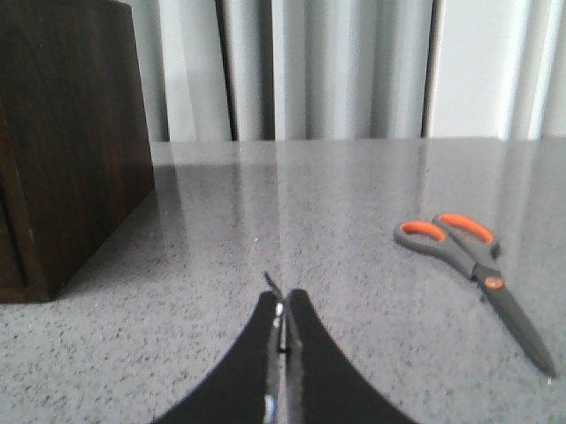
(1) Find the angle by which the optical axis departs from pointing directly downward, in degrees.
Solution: 68
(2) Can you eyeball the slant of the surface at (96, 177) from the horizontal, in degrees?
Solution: 88
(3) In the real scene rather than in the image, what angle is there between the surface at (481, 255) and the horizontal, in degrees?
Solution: 3
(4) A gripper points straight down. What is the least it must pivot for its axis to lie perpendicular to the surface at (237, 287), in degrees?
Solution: 0
